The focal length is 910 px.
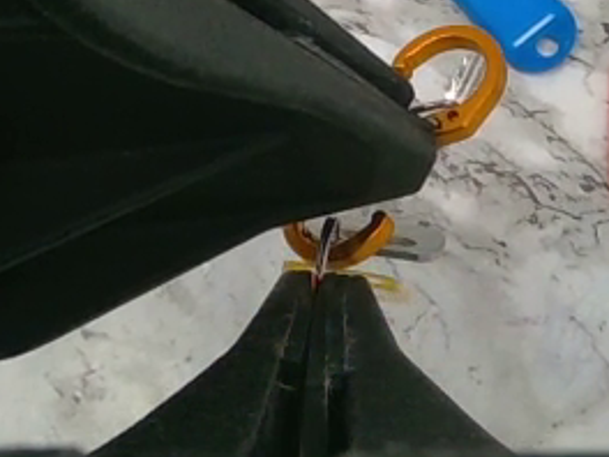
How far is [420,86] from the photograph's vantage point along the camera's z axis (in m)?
0.25

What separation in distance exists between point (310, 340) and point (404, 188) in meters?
0.05

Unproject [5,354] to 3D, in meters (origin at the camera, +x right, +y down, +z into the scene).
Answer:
(-0.041, 0.017, 0.130)

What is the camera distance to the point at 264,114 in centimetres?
12.0

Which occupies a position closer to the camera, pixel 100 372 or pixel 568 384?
pixel 568 384

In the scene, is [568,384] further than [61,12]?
Yes

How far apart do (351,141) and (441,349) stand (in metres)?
0.12

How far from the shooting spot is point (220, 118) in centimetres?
11.8

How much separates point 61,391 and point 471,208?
0.426 feet

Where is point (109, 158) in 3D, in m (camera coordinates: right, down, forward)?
(-0.025, -0.009, 0.118)

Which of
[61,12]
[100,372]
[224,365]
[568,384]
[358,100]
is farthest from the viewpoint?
[100,372]

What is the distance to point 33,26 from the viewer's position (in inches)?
3.39

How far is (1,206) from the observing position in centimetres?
11.3

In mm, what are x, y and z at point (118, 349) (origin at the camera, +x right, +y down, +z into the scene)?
(-53, 35, 268)

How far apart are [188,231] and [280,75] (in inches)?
1.47

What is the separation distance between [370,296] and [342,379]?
3.4 cm

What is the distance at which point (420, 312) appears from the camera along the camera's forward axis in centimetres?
24.5

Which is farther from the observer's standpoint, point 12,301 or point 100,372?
point 100,372

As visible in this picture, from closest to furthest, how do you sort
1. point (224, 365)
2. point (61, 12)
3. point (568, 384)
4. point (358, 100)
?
point (61, 12) → point (224, 365) → point (358, 100) → point (568, 384)

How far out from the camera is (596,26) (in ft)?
0.80

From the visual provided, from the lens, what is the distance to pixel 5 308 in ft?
0.42

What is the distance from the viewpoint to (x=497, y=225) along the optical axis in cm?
24.3

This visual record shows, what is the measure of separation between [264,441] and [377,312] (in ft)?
0.14
